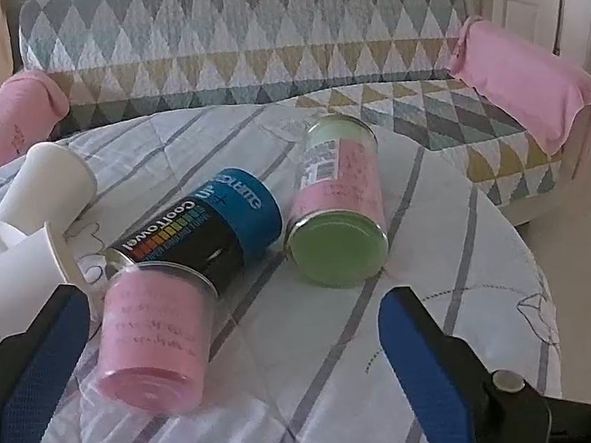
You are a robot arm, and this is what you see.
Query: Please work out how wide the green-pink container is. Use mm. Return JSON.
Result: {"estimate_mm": 59}
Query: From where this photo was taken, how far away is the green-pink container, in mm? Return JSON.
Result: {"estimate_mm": 261}
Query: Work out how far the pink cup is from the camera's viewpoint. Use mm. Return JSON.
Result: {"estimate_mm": 208}
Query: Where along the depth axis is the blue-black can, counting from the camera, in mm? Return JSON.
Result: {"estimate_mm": 269}
